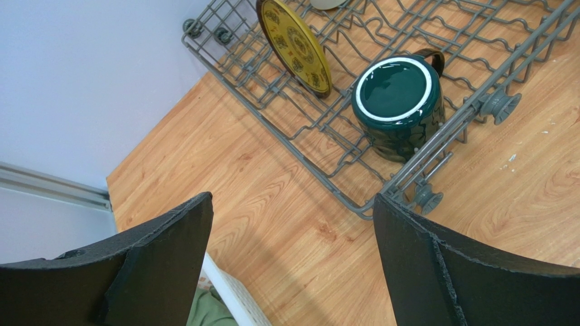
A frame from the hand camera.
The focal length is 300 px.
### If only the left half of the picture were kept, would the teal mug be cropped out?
Yes.

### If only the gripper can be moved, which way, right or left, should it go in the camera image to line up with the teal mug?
Right.

